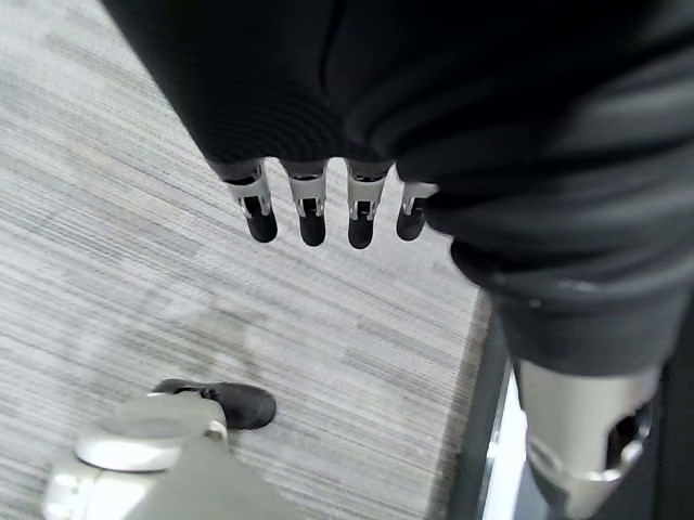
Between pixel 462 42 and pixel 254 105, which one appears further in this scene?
pixel 254 105

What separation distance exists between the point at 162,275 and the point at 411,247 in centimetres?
47.3

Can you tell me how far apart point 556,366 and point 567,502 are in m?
0.056

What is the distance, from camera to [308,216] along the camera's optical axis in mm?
179

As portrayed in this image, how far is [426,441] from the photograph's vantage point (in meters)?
0.635

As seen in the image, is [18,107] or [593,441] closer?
[593,441]

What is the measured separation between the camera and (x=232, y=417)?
0.527m

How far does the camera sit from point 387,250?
0.699 metres

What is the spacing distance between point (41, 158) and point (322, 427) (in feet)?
2.162

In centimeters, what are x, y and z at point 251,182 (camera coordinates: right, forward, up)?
(-4.0, 13.1, 3.8)

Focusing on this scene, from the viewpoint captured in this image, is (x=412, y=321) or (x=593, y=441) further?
(x=412, y=321)

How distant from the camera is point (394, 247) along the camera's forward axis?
2.311 feet

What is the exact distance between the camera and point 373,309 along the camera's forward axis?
2.176ft

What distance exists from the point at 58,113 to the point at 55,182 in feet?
0.435

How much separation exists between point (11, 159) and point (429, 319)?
787 millimetres

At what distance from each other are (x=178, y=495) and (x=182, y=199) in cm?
54.8

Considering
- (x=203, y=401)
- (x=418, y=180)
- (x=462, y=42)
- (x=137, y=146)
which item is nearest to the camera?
(x=462, y=42)

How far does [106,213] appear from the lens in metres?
0.573

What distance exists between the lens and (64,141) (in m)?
0.581

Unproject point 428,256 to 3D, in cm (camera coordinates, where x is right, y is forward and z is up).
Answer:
(16.3, 72.3, 5.0)

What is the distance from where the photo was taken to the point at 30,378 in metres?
0.484

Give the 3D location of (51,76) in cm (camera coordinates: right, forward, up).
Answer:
(-53.7, 59.7, 36.3)

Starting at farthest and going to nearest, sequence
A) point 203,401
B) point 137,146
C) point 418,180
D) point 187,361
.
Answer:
point 137,146 → point 187,361 → point 203,401 → point 418,180
